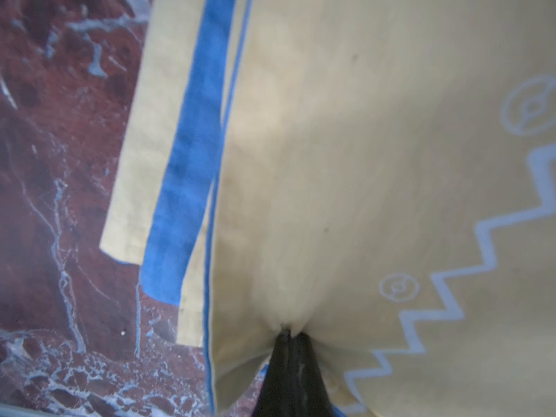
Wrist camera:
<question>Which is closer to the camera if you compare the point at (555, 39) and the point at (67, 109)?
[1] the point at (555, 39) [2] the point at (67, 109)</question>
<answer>[1]</answer>
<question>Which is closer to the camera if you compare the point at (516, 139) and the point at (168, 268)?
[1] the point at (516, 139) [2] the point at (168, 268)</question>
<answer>[1]</answer>
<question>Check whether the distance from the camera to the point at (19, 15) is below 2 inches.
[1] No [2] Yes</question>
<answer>[1]</answer>
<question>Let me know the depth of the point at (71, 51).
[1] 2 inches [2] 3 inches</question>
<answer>[2]</answer>
